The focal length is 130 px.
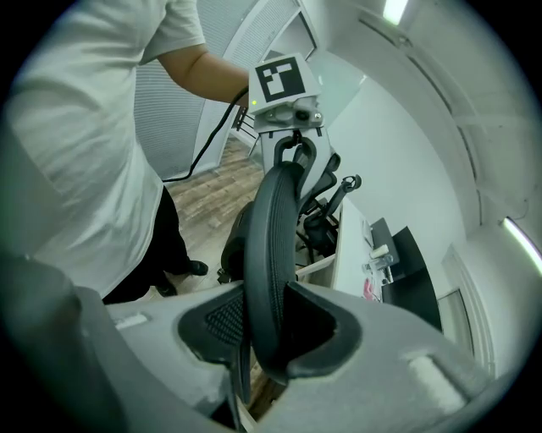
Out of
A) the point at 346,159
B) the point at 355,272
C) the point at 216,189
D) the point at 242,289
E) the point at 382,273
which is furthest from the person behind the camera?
the point at 346,159

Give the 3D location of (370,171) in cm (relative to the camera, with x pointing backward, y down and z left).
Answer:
(-201.4, -88.8, -188.1)

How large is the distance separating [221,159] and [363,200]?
9.671 ft

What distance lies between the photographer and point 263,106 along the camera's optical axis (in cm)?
13.0

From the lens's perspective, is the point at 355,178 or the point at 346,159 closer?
the point at 355,178

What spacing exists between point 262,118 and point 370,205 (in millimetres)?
2994

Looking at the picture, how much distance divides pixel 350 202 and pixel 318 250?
0.972m

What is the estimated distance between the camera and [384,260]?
2.719 ft

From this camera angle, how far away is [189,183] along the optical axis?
1538 mm

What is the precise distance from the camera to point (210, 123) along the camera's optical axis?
124.4cm

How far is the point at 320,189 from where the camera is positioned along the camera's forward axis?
1289 millimetres

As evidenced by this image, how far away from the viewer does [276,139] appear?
0.170 meters

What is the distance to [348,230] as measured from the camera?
1.232m

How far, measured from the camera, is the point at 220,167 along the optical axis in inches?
79.95

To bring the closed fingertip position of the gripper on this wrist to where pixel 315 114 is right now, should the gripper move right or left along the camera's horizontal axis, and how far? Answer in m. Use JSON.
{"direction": "right", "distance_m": 0.064}

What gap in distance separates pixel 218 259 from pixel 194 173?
1.287 metres

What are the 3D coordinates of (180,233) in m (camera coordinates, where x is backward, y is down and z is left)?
(-1.166, 0.170, 0.952)

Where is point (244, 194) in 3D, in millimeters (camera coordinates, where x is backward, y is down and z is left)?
(-1947, -353, 432)

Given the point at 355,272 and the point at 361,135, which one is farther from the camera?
the point at 361,135

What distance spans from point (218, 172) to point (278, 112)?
2.096 m

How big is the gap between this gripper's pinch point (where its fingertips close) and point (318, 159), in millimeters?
164

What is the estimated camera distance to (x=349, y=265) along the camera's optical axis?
0.908 meters

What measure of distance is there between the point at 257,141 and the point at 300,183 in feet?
9.176

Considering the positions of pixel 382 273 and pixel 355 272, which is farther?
pixel 382 273

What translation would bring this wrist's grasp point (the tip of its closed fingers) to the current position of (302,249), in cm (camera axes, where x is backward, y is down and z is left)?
(-168.0, 40.2, -44.9)

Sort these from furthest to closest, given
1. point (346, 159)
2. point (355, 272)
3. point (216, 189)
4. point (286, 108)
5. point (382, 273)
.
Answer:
point (346, 159) → point (216, 189) → point (382, 273) → point (355, 272) → point (286, 108)

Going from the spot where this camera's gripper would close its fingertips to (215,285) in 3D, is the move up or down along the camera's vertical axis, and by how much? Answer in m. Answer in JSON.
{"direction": "down", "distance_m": 0.600}
